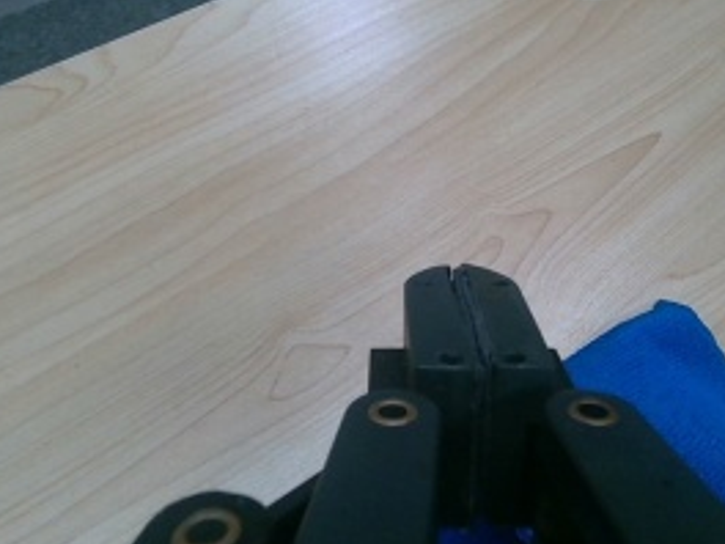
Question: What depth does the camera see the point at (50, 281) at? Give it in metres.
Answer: It's 0.218 metres away.

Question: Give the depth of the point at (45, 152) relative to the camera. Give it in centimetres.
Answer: About 24.7 centimetres.

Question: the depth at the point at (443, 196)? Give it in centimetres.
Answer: The camera is 24.0 centimetres from the point at (443, 196).

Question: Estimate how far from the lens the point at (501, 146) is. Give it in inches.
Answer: 10.0 inches.

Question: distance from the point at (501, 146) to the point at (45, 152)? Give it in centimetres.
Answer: Estimated: 18.7 centimetres.

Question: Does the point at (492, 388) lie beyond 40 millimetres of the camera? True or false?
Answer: true

